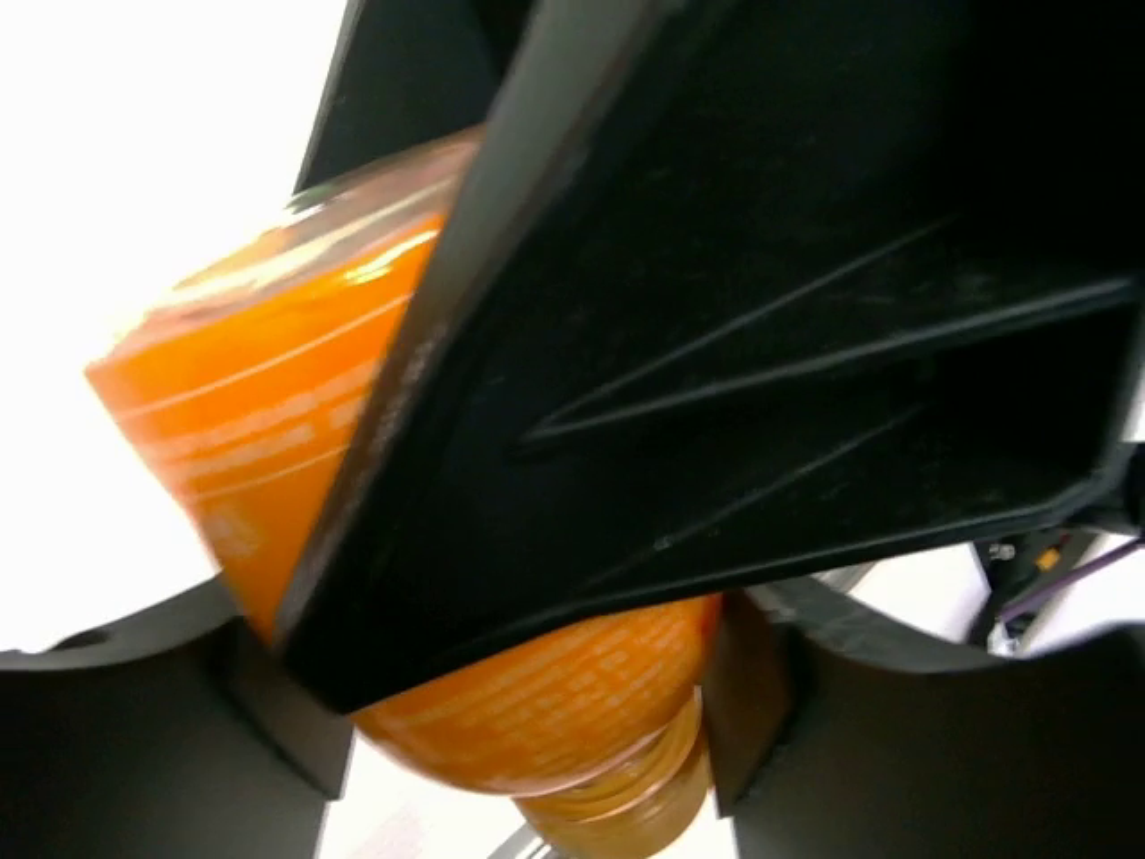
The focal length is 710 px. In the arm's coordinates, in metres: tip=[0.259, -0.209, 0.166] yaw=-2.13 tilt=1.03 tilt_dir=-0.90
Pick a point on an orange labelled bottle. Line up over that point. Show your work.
Orange labelled bottle: at (585, 698)
Where the gripper would land: (533, 515)
Offset right in the picture ≈ -0.021 m, ignoring height (the point only appears right of the landing spot because of the viewpoint)
Offset up in the picture ≈ -0.019 m
Picture right, in the arm's axes = (cos(yaw), sin(yaw)) = (cos(-2.13), sin(-2.13)) = (-0.531, -0.848)
Picture up, in the arm's axes = (-sin(yaw), cos(yaw)) = (0.848, -0.531)
Move = offset right * picture right + offset up * picture up = -0.021 * (-0.531, -0.848) + (-0.019) * (0.848, -0.531) = (-0.005, 0.028) m
Target = tip + move = (0.259, -0.209) + (-0.005, 0.028) = (0.254, -0.181) m
Distance to move = sqrt((-0.005)^2 + 0.028^2) = 0.028 m
Lined up to begin with (within 0.02 m)? 0.028 >= 0.02, so no
